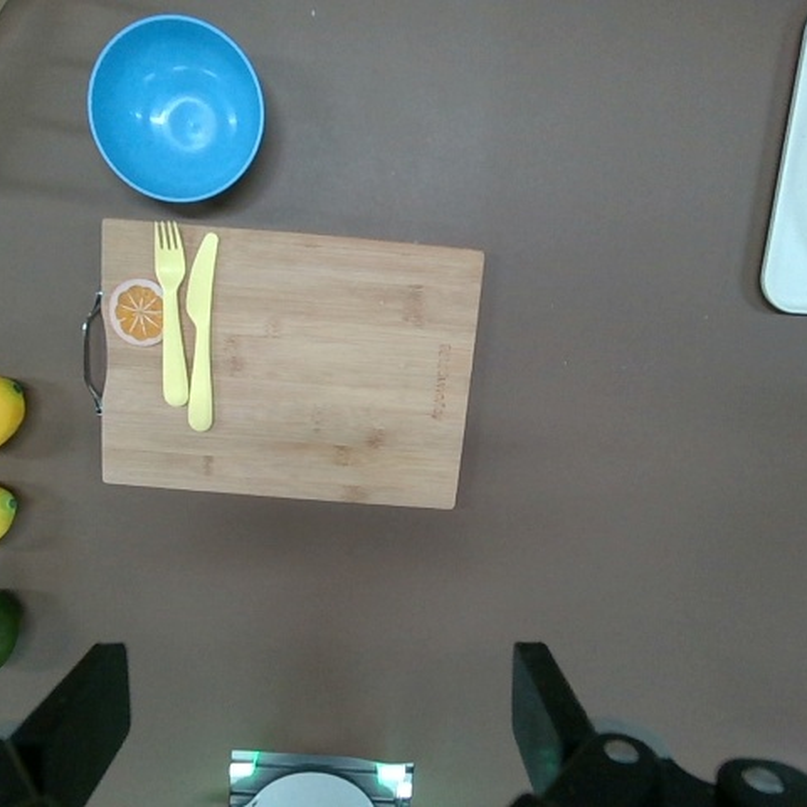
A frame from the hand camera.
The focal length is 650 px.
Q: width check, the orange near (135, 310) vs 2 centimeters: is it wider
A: Yes
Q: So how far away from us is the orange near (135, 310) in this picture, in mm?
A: 566 millimeters
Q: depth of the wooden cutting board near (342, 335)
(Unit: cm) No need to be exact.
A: 58 centimeters
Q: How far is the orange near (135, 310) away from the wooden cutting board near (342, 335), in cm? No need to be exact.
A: 18 centimeters
